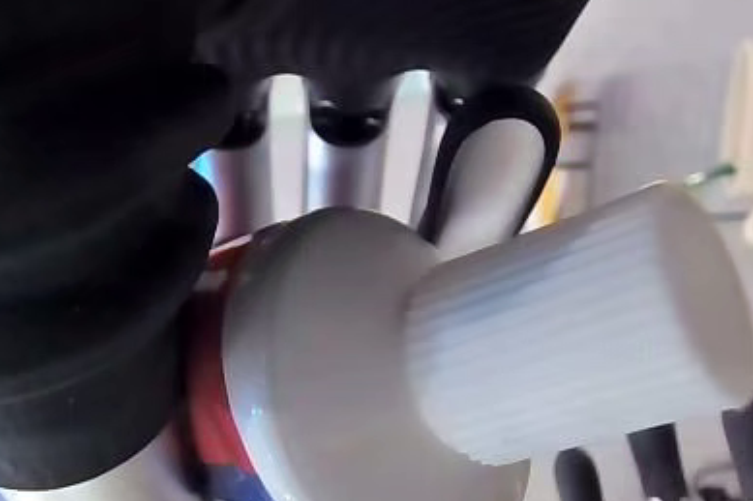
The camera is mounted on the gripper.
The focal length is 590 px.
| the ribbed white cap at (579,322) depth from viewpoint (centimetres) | 7 |
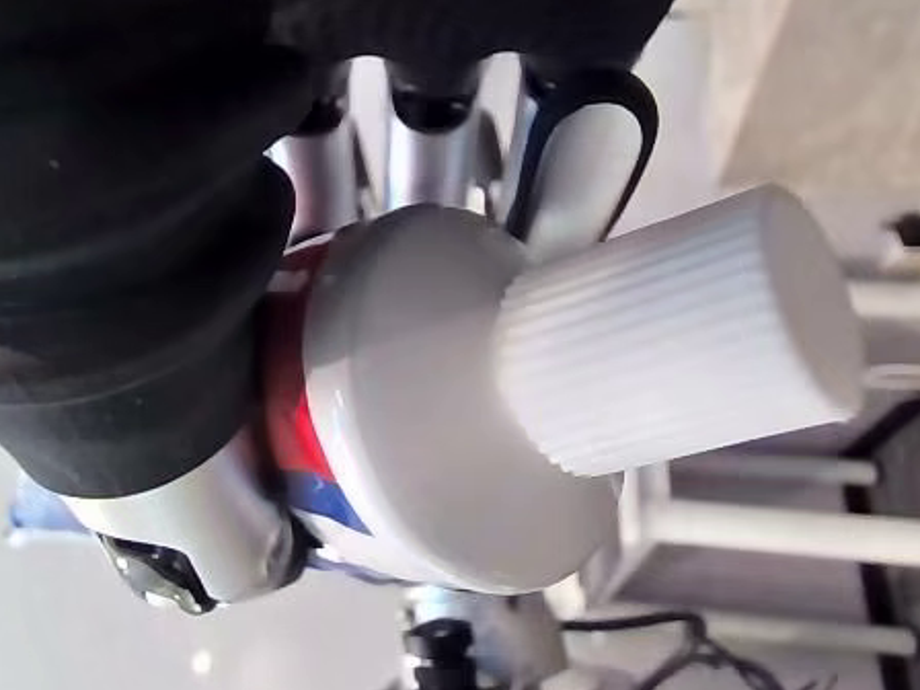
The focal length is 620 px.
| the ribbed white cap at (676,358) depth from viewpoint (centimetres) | 7 |
